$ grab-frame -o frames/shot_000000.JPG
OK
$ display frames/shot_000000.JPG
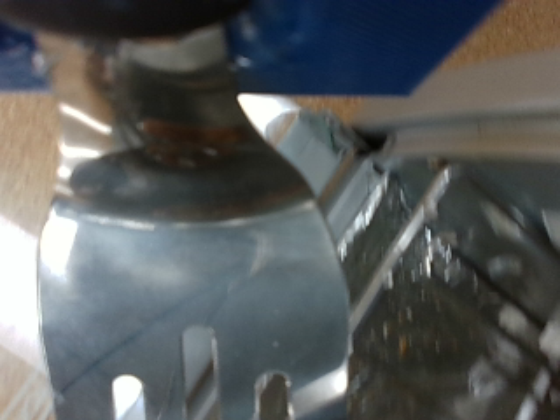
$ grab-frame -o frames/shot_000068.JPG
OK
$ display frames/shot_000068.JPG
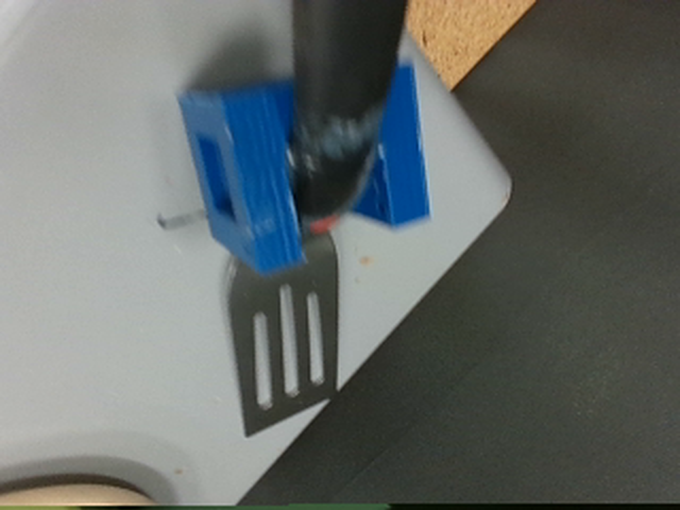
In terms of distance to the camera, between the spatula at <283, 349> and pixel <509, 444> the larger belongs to pixel <509, 444>.
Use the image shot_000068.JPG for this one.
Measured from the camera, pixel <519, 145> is 48 cm away.
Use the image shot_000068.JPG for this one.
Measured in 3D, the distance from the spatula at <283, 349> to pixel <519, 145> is 31 cm.
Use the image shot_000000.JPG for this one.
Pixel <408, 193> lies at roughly 19 cm from the camera.
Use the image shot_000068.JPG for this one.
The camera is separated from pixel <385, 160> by 16 cm.
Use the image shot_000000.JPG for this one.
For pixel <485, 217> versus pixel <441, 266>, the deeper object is pixel <441, 266>.
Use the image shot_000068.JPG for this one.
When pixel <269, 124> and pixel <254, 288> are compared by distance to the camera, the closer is pixel <269, 124>.
